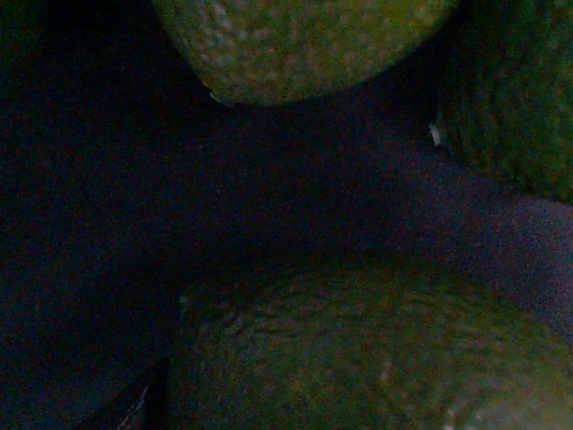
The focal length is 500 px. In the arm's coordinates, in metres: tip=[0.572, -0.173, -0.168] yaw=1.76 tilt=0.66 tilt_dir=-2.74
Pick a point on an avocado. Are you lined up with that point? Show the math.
Avocado: pixel (401, 413)
Going straight down, the gripper lands at: (378, 380)
Offset right in the picture ≈ 0.006 m
Offset up in the picture ≈ 0.000 m
Picture right, in the arm's axes = (cos(yaw), sin(yaw)) = (cos(1.76), sin(1.76)) = (-0.188, 0.982)
Picture up, in the arm's axes = (-sin(yaw), cos(yaw)) = (-0.982, -0.188)
Move = offset right * picture right + offset up * picture up = 0.006 * (-0.188, 0.982) + 0.000 * (-0.982, -0.188) = (-0.001, 0.006) m
Goal = tip + move = (0.572, -0.173) + (-0.001, 0.006) = (0.571, -0.167) m
Length of the move = sqrt((-0.001)^2 + 0.006^2) = 0.006 m
Lined up (within 0.02 m)? 0.006 < 0.02, so yes
